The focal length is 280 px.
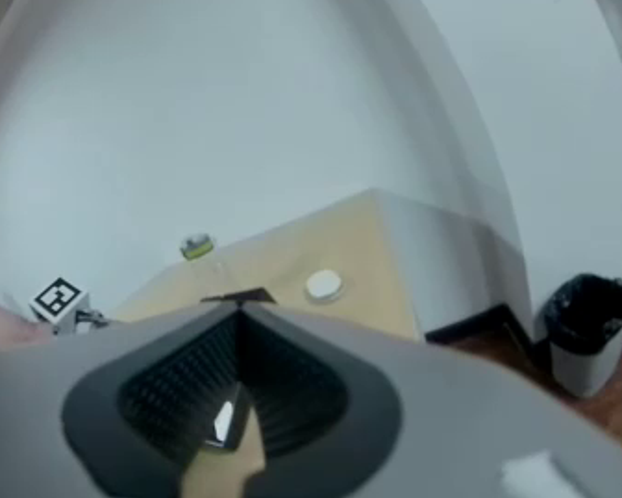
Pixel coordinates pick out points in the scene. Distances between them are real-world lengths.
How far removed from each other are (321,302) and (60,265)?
1.745m

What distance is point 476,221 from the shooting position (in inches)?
36.85

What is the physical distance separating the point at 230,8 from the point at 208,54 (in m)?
0.187

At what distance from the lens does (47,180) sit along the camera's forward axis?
1065 mm

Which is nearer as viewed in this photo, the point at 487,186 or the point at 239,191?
the point at 487,186

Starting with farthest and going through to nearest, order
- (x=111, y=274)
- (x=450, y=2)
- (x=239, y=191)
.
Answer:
1. (x=111, y=274)
2. (x=239, y=191)
3. (x=450, y=2)

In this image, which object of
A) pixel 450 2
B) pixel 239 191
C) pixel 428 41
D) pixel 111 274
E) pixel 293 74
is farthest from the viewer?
pixel 111 274

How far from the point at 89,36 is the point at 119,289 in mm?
1295

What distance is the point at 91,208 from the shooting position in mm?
1103

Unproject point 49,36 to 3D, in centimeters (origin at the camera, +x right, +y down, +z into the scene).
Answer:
(-123.7, -97.8, 70.3)

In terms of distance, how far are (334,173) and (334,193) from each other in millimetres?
69

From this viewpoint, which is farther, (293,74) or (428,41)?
(293,74)

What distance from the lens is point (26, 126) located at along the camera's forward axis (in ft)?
3.059

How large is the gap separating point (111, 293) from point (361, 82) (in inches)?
61.84

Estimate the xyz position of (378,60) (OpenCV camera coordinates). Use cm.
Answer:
(24.2, -56.6, 76.3)

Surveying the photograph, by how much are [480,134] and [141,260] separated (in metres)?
1.401

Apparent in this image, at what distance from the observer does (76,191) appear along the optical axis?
107.2 centimetres

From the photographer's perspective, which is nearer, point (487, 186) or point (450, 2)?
point (450, 2)

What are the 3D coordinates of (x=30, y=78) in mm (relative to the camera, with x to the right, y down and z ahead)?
(-1447, -822, 807)

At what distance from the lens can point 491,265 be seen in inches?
39.44

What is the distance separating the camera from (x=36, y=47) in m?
0.726

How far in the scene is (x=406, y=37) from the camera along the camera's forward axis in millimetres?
719

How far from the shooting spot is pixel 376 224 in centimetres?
61.4
